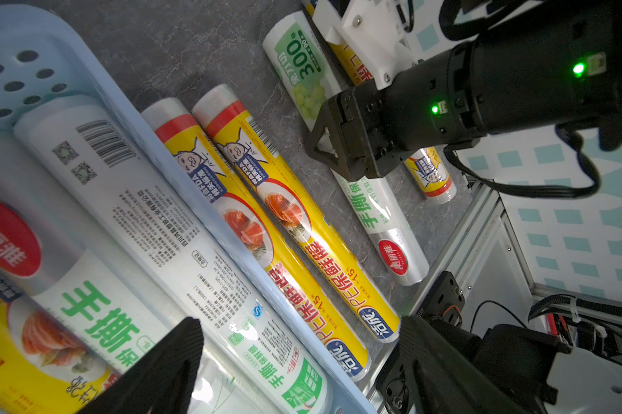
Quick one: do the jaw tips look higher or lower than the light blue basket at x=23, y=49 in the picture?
lower
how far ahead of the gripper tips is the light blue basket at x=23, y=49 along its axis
~0.062m
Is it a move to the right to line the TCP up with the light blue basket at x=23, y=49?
no
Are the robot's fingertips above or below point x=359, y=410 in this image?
above
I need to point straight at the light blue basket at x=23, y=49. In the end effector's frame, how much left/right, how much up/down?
left: 0.125m; up: 0.098m
